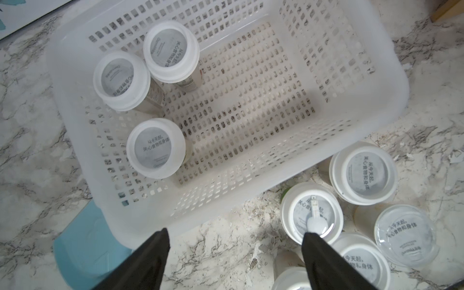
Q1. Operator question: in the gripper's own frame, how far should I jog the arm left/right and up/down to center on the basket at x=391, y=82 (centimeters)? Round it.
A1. 16 cm right, 7 cm up

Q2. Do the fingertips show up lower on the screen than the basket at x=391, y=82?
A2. yes

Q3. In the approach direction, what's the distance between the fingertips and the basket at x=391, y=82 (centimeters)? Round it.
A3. 11 cm

